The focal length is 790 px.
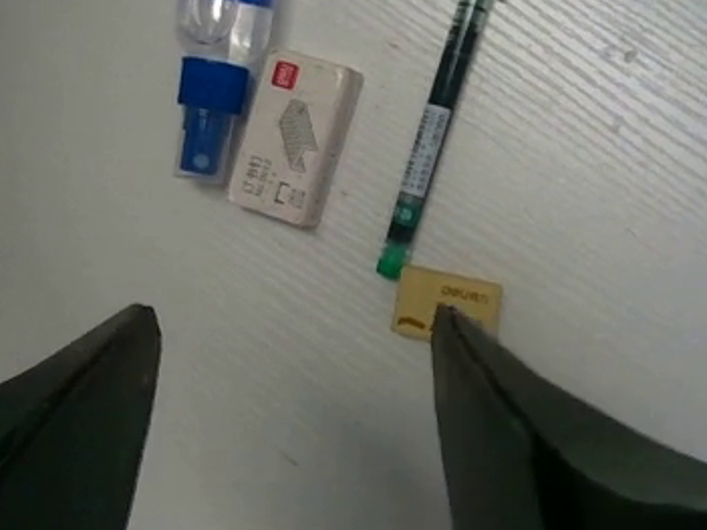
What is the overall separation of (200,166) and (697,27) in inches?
6.44

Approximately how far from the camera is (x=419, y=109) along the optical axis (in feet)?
0.865

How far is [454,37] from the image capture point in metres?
0.253

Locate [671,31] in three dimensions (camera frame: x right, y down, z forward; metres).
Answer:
(0.098, -0.072, 0.243)

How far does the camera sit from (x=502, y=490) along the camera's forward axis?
94 millimetres

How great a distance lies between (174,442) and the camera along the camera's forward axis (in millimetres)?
295

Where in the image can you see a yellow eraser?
[448, 299]

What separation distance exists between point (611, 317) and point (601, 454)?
7.16 inches

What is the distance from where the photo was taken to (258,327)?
0.283 m

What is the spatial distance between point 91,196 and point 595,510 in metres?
0.264

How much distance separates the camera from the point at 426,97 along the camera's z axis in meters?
0.263

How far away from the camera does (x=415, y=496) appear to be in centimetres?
27.4

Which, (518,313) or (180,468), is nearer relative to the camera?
(518,313)

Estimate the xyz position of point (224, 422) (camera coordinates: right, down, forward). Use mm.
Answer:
(-47, 57, 289)

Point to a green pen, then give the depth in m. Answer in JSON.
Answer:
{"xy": [452, 83], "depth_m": 0.255}

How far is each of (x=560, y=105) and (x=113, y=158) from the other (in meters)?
0.161

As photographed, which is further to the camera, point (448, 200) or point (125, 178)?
point (125, 178)

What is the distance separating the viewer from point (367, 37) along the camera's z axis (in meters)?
0.266
